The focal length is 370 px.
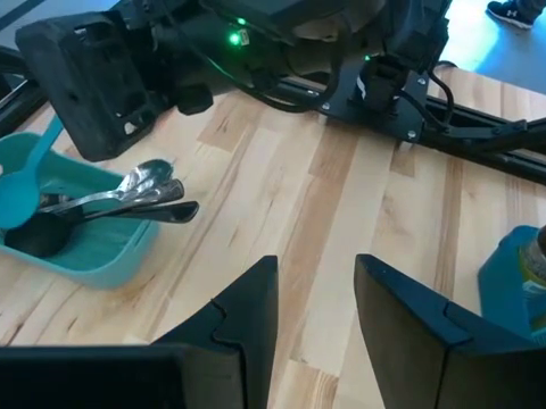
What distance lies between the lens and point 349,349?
1.017 feet

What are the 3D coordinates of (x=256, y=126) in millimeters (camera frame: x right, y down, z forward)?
(-20, -94, 445)

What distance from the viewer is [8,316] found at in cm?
30.4

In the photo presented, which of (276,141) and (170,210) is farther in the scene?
(276,141)

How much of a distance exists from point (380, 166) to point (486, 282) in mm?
166

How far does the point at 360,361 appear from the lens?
12.02 inches

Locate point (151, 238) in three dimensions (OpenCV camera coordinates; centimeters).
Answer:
(-10.9, 3.0, 33.8)

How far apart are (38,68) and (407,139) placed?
1.229ft

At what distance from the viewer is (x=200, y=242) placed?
13.96 inches

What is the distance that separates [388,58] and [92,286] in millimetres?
367

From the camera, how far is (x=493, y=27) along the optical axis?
2.171 metres

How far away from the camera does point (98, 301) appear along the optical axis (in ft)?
1.039

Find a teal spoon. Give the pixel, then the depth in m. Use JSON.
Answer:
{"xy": [15, 193], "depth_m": 0.303}

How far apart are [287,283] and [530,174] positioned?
0.331 metres

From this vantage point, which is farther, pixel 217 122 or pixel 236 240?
pixel 217 122

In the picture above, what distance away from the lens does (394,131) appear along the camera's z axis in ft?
1.409

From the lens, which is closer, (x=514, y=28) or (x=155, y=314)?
(x=155, y=314)

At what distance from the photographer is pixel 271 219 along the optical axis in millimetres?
375
